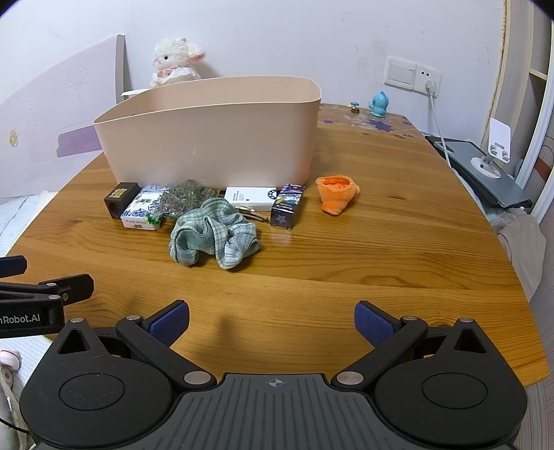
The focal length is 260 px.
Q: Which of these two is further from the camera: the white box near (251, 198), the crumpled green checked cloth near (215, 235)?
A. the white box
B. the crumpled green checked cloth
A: A
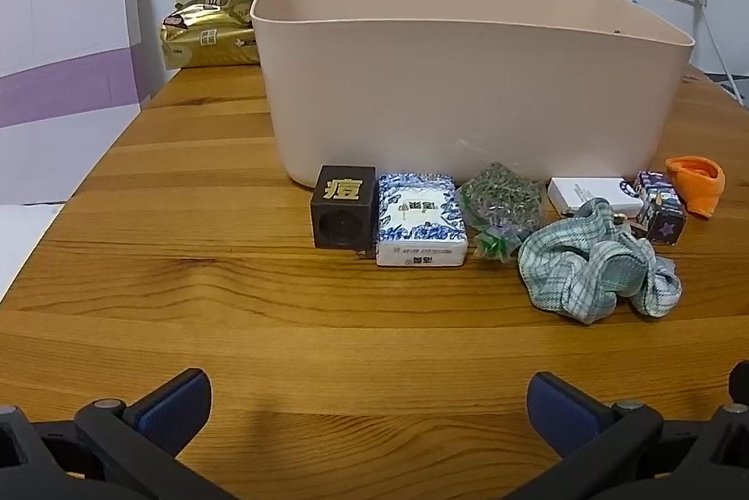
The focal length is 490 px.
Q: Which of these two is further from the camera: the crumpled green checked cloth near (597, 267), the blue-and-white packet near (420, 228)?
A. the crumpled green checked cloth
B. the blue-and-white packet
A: B
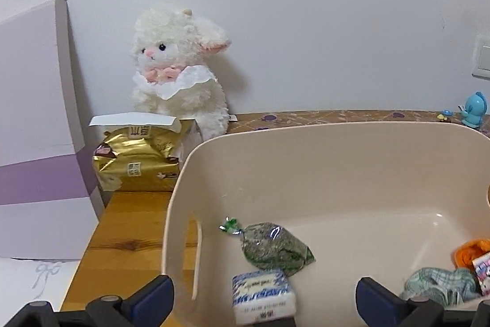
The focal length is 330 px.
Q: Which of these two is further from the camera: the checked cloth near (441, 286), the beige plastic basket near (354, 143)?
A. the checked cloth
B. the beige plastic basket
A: B
